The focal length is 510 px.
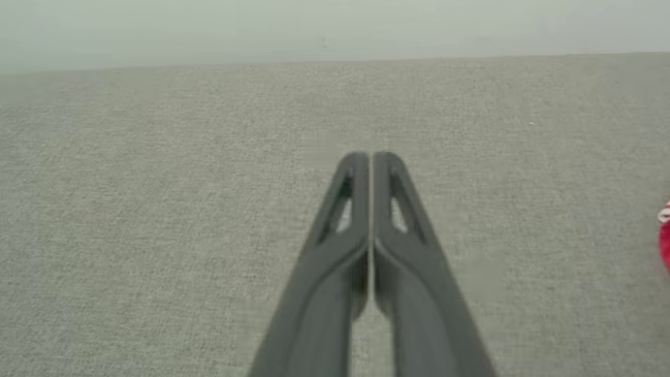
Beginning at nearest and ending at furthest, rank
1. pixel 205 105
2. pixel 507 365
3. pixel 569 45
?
1. pixel 507 365
2. pixel 205 105
3. pixel 569 45

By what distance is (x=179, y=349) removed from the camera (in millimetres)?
255

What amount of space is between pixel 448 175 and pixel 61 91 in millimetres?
370

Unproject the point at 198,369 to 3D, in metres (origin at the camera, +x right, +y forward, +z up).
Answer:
(-0.063, 0.247, -0.083)

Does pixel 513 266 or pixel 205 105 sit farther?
pixel 205 105

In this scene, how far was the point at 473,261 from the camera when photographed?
0.269 metres

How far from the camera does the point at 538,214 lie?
288mm

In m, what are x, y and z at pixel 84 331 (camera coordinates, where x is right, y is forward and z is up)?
(-0.126, 0.268, -0.071)

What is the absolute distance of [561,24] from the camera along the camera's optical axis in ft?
1.834

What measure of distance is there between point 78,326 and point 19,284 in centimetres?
5.4

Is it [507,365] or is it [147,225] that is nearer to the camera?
[507,365]

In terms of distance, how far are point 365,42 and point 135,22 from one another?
0.292 metres

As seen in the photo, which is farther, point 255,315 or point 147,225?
point 147,225

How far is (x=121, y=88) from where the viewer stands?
0.471 metres

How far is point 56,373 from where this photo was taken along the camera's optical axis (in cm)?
25.4

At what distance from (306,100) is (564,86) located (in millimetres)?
209

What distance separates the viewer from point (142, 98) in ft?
1.466

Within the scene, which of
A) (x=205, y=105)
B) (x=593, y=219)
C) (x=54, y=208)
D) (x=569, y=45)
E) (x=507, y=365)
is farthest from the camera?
(x=569, y=45)

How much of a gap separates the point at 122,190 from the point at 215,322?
13.4 cm

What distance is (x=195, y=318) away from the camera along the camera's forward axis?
0.868ft

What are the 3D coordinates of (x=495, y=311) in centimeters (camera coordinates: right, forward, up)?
(7.8, 24.8, -5.9)

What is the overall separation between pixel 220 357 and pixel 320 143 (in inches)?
6.46

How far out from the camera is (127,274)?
0.955ft
